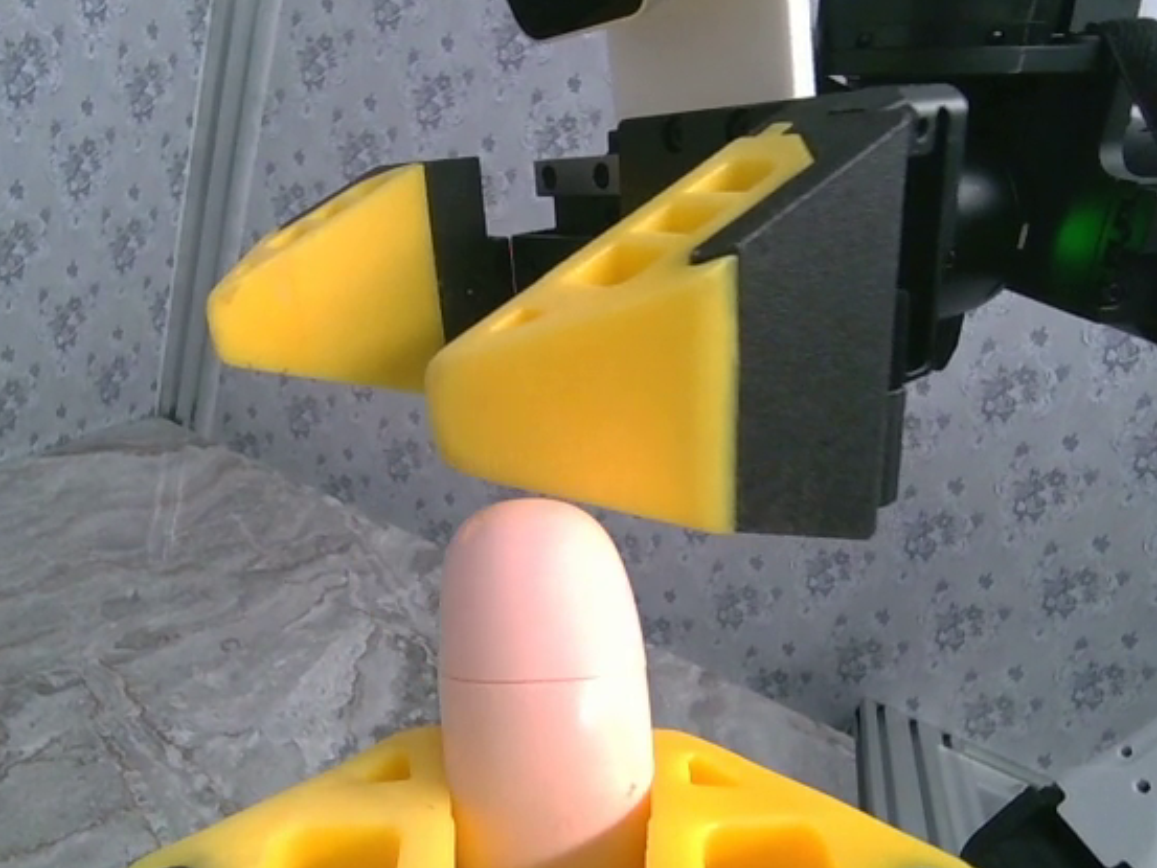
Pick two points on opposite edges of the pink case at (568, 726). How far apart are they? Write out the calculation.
Real size ≈ 1.9 cm
Endpoints: (443, 732), (652, 723)
Size in the image = √((652 − 443)² + (732 − 723)²) = 209 px
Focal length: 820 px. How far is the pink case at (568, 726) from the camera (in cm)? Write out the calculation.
Depth = focal length × real size / size in the image = 820 × 1.9 / 209 = 7.5 cm
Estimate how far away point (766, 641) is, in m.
0.749
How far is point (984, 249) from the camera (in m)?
0.212
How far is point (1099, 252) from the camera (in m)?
0.202
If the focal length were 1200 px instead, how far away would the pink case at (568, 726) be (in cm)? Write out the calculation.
Depth = focal length × real size / size in the image = 1200 × 1.9 / 209 = 10.9 cm
